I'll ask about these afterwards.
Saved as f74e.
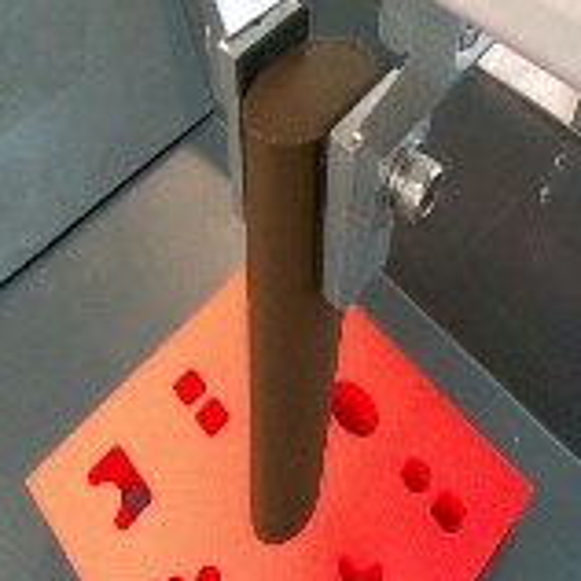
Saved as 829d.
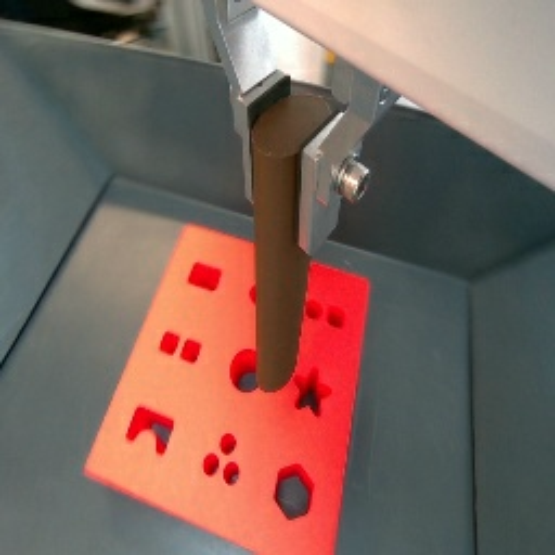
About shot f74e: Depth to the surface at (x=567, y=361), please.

That's 40.0 cm.

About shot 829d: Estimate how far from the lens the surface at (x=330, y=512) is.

28.9 cm from the camera.

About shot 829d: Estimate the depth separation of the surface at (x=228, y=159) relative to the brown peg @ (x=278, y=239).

Just about 31.6 cm.

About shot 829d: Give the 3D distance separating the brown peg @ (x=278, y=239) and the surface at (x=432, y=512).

31.2 cm

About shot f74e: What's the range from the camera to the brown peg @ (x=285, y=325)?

14.6 cm from the camera.

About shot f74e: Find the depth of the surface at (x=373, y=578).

Its depth is about 34.0 cm.

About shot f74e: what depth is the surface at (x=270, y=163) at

Maybe 11.7 cm.

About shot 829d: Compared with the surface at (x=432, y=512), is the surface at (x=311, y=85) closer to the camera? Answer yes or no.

No

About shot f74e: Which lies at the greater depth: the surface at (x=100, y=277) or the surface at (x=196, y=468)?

The surface at (x=100, y=277) lies farther out.

